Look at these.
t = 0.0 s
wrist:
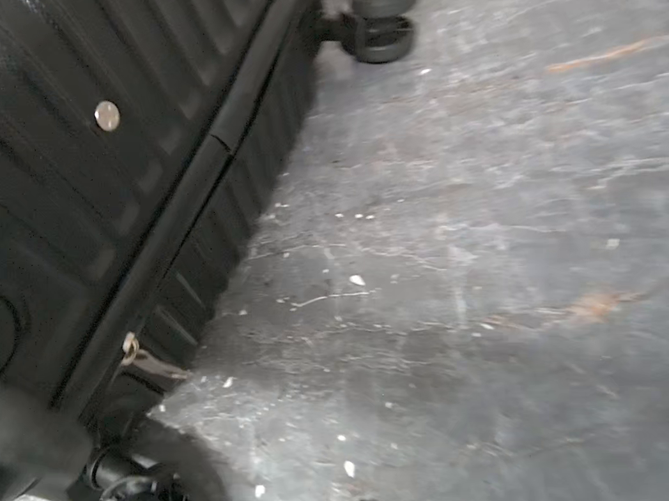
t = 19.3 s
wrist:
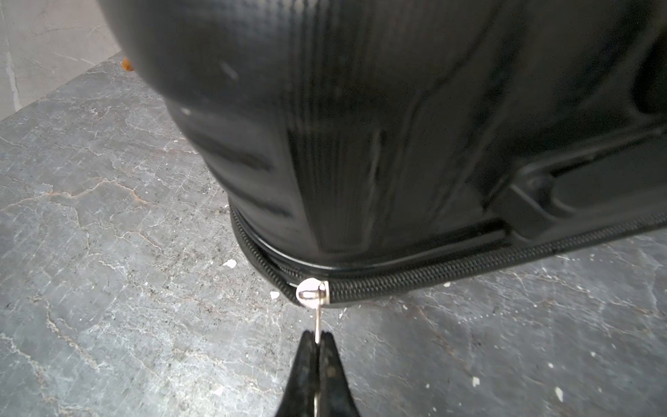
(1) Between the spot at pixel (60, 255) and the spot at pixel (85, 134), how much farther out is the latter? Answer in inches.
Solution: 3.7 inches
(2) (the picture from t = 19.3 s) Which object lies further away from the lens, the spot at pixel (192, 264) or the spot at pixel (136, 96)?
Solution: the spot at pixel (136, 96)
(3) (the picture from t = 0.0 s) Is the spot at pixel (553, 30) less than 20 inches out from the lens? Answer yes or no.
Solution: yes
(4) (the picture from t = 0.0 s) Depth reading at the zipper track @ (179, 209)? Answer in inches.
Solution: 8.0 inches
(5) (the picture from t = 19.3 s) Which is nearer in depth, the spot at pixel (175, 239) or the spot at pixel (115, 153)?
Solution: the spot at pixel (175, 239)
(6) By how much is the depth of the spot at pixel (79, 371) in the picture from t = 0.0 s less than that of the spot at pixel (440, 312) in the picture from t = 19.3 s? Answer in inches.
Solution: 1.0 inches
